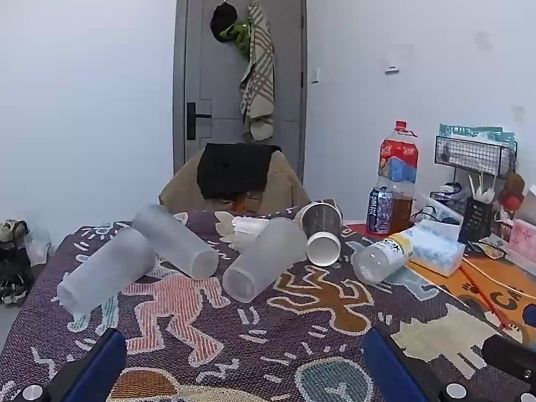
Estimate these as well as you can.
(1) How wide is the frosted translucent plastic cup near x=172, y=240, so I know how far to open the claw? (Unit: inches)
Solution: 2.6 in
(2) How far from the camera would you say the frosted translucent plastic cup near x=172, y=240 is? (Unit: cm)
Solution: 49.6 cm
